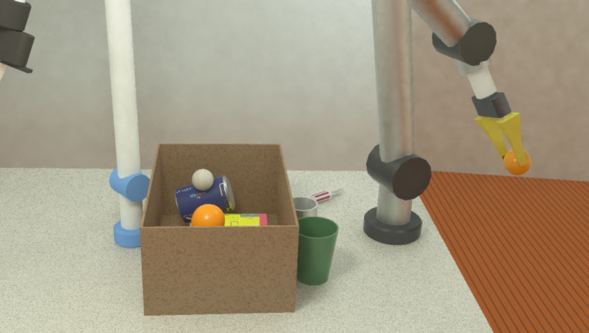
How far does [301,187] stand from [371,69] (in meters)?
0.433

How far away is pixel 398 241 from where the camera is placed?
4.828 ft

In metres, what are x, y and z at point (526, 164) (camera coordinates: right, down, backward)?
(0.523, -0.004, -1.592)

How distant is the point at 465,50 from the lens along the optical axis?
1491 millimetres

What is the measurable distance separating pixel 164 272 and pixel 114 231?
287 millimetres

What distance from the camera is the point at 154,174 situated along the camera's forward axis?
136.6cm

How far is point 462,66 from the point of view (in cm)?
153.8

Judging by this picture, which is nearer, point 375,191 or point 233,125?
point 375,191

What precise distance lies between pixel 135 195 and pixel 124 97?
198 millimetres

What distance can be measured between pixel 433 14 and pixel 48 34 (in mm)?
1018

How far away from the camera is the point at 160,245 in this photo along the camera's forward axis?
1163 mm

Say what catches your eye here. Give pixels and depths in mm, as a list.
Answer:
- ball (202, 180): 1393 mm
- screwdriver (325, 195): 1650 mm
- cup (315, 249): 1282 mm

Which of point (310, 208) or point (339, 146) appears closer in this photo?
point (310, 208)

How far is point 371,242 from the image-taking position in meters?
1.486

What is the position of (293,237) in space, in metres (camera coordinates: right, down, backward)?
(-0.002, 0.119, -1.182)

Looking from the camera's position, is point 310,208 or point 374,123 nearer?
point 310,208

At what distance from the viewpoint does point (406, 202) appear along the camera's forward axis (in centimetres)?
147.2

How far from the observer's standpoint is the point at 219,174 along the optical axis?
1532 mm
